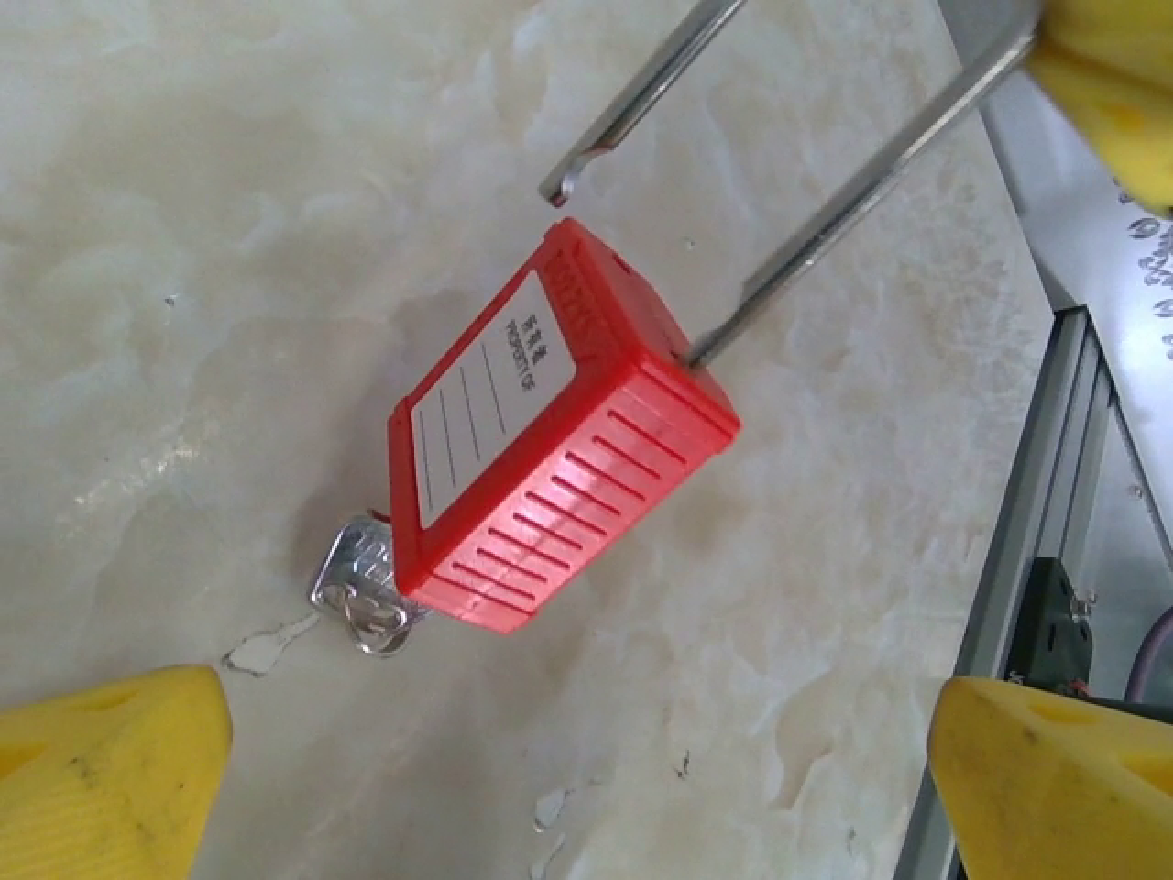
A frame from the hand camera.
- Does a band rising from the image's bottom edge touch the silver key at pixel (367, 585) before it touches the red padlock?
- Yes
- Which image direction, left or right, takes a centred tool away from the silver key at pixel (367, 585)?
- Right
- To set a sponge in the opposite half of the image from the silver key at pixel (367, 585), should the robot put it in the left or right half?
- Right
- With y measured upward from the image's bottom edge, which of the red padlock or the silver key at pixel (367, 585) comes first when sorting by y descending?
- The red padlock
